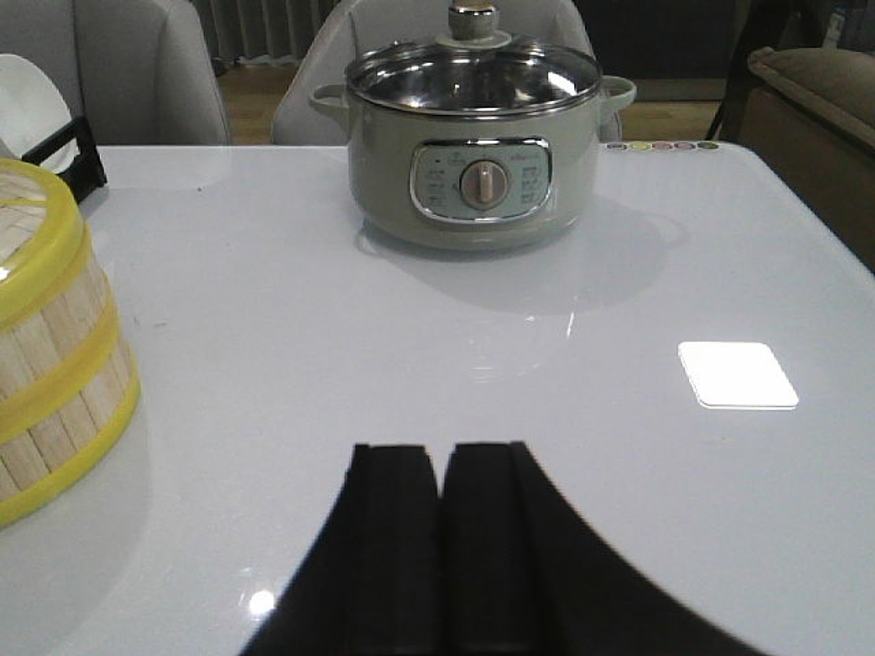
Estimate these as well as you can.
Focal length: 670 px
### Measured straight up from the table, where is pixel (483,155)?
It's 4.3 in up.

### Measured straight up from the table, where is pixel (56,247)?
It's 5.4 in up.

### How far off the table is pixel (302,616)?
Its height is 9.8 in.

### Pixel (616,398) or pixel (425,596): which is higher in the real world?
It's pixel (425,596).

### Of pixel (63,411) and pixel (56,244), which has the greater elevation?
It's pixel (56,244).

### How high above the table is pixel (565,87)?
It's 5.4 in up.

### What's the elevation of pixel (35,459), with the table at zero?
Its height is 1.3 in.

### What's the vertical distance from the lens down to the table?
The camera is at 12.6 in.

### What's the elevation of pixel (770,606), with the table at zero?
Its height is 0.0 in.

